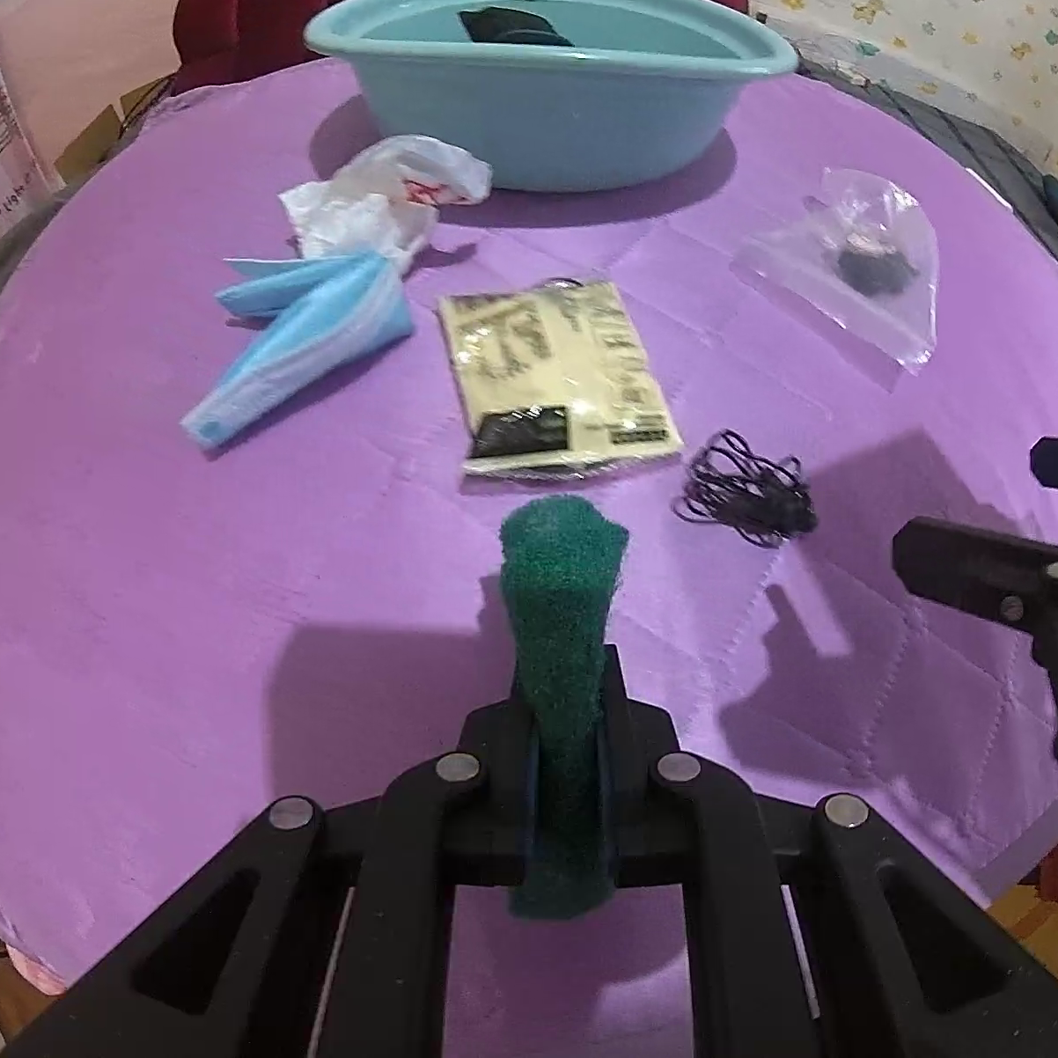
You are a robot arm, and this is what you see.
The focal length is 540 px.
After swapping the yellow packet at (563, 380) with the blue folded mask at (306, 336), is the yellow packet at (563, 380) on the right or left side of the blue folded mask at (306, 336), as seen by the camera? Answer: left
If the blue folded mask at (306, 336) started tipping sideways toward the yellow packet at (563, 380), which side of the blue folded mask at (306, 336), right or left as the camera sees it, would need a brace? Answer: right
